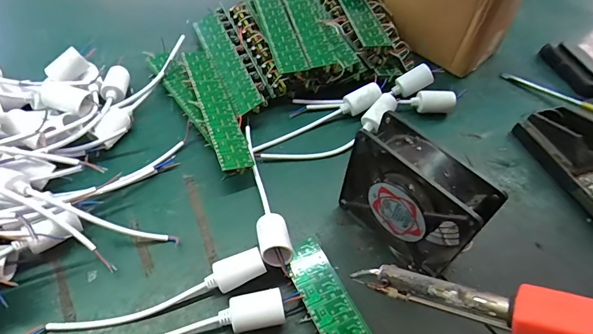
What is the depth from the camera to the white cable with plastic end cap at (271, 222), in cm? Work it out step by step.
Opposite edges: (245, 126), (287, 276)
True size across the line of sight ≈ 16.1 cm
Size in the image = √((287 - 245)² + (276 - 126)²) = 156 px
Focal length ≈ 380 px
Depth = focal length × true size / size in the image = 380 × 16.1 / 156 = 39.2 cm
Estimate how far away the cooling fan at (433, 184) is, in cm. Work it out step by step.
Opposite edges: (355, 134), (482, 229)
True size across the line of sight ≈ 14.3 cm
Size in the image = √((482 - 355)² + (229 - 134)²) = 159 px
Depth = focal length × true size / size in the image = 380 × 14.3 / 159 = 34.2 cm
